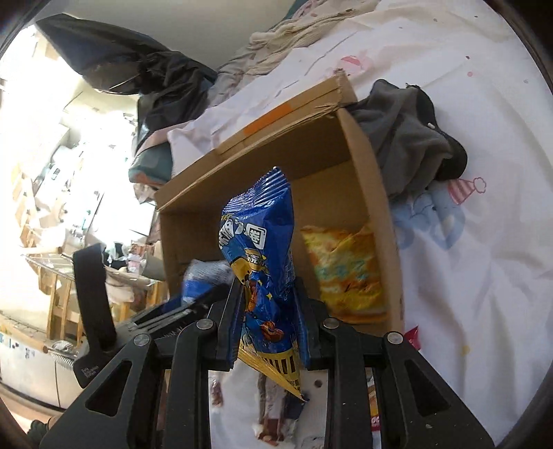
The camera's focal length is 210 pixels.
(1) Quick one: depth of the point at (381, 354)?
Solution: 6.2 cm
(2) Depth estimate for the point at (158, 209), please.
Solution: 29.4 cm
(3) So how far is the point at (158, 209) from the point at (186, 228)?
Solution: 5.6 cm
(4) Between the point at (336, 295) and the point at (186, 228), which is nearer the lens?
Solution: the point at (336, 295)
(5) Distance of the point at (310, 357) from the lens?
Solution: 6.5 cm
(6) Which is closer to where the photo was taken from, the point at (146, 245) or the point at (399, 104)?
Solution: the point at (399, 104)
